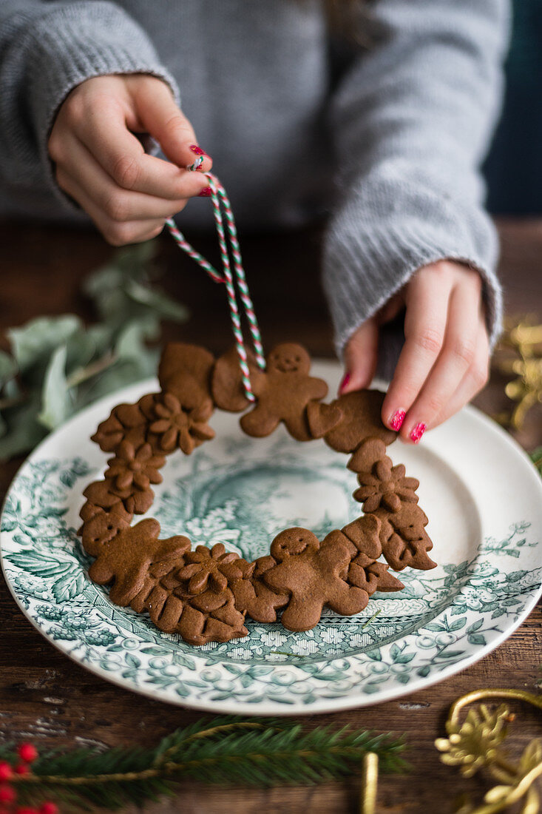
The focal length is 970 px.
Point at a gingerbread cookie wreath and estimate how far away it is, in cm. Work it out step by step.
Pixel: (293, 553)
Edges: (83, 493), (423, 512)
Apparent size = sqrt((423 - 83)^2 + (512 - 493)^2) = 341 px
Physical size ≈ 16.3 cm
Depth = focal length * physical size / apparent size = 970 * 16.3 / 341 = 46.4 cm
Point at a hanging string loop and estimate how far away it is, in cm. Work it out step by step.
Pixel: (226, 274)
Edges: (197, 159), (253, 400)
Apparent size = sqrt((253 - 197)^2 + (400 - 159)^2) = 247 px
Physical size ≈ 12.8 cm
Depth = focal length * physical size / apparent size = 970 * 12.8 / 247 = 50.3 cm
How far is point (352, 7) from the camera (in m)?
0.649
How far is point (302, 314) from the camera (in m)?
0.669
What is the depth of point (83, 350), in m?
0.597
